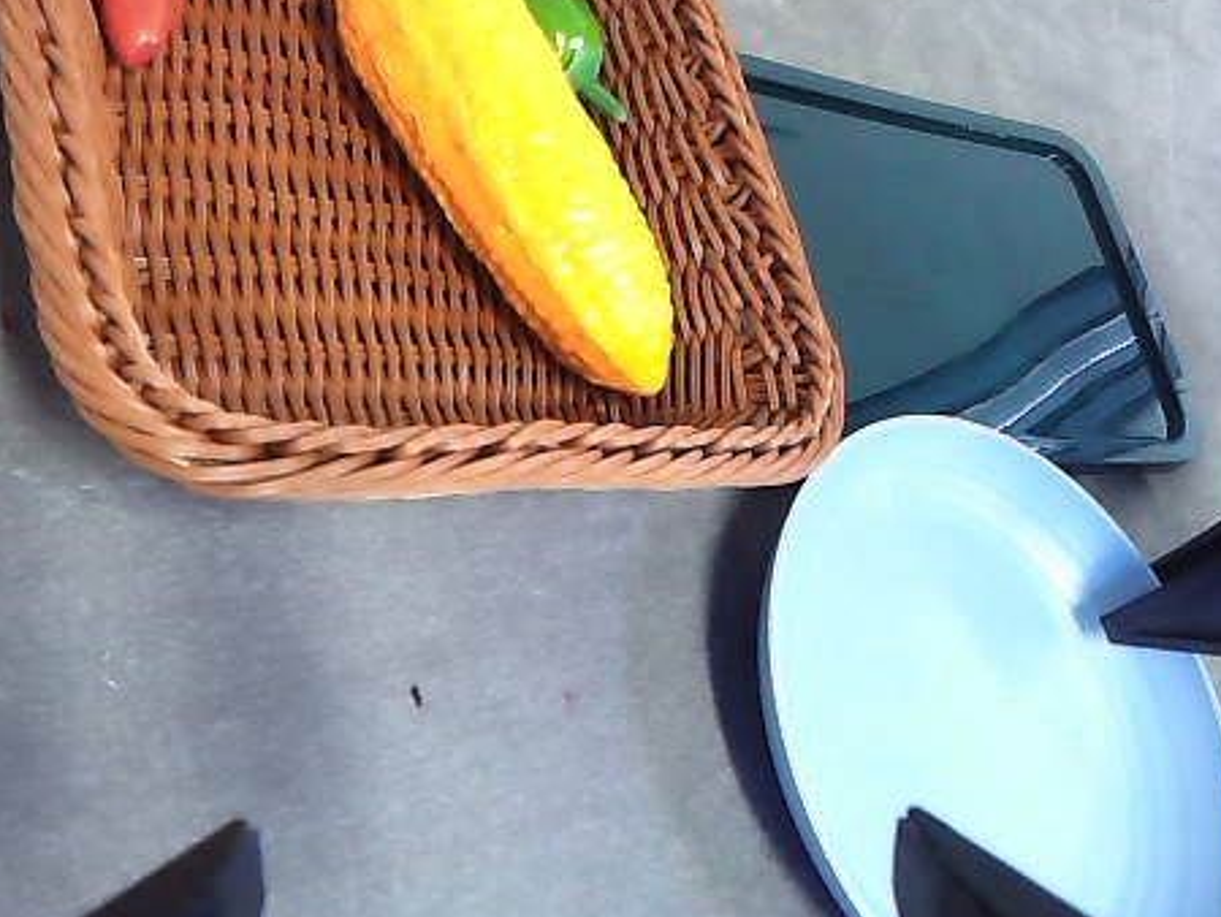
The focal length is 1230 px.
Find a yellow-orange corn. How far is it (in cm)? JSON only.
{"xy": [506, 131], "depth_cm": 31.0}
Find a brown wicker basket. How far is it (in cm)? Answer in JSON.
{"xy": [478, 454], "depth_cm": 26.0}
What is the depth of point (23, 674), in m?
0.26
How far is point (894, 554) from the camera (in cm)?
40.4
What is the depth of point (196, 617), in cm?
28.0
